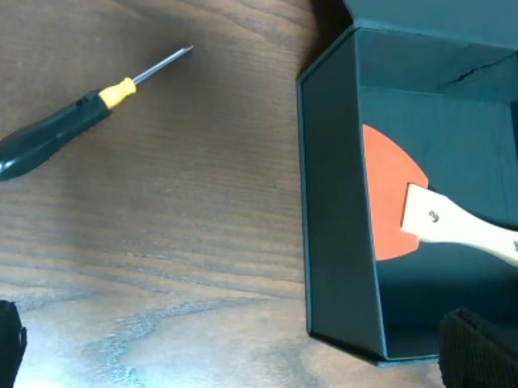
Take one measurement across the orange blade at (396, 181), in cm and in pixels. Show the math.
True size ≈ 8.1 cm
Endpoints: (393, 142), (403, 254)
Size in pixels = √((403 − 393)² + (254 − 142)²) = 112 px
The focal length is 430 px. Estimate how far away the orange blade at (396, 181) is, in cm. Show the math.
Distance from the camera = focal length × true size / size in pixels = 430 × 8.1 / 112 = 31.1 cm
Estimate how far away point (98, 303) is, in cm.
25.5
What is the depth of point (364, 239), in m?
0.226
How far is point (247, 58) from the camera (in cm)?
30.9
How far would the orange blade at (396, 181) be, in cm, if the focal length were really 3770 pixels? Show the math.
Distance from the camera = focal length × true size / size in pixels = 3770 × 8.1 / 112 = 272.7 cm
